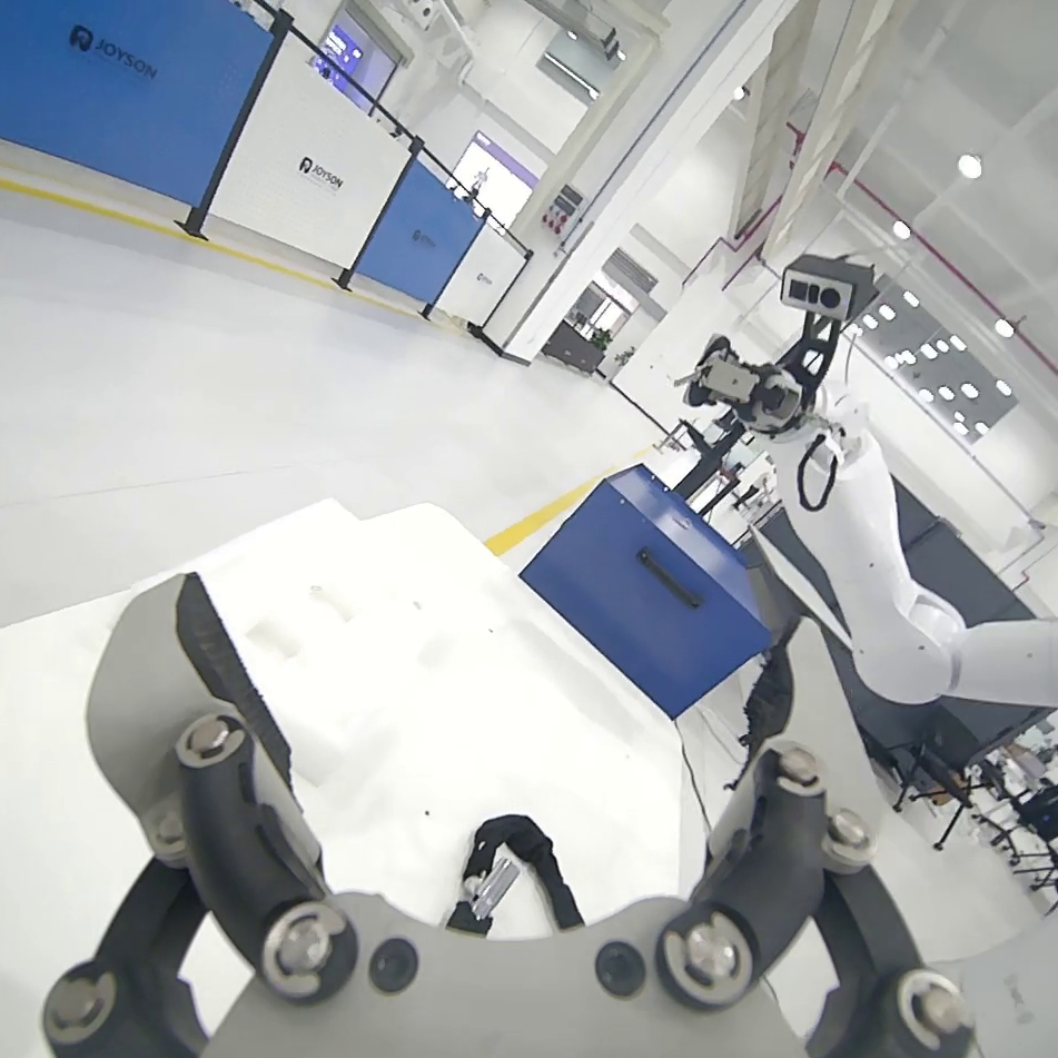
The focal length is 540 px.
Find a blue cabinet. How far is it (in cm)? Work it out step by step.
Position in the image: (655, 597)
Edges: (573, 512), (739, 668)
Span in pixels = sqrt((739 - 573)^2 + (668 - 512)^2) = 228 px
Real span ≈ 39.9 cm
Depth = focal length * real span / span in pixels = 540 * 39.9 / 228 = 94.5 cm
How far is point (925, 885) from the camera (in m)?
3.09
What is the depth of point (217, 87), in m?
2.41
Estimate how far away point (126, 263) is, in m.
2.18
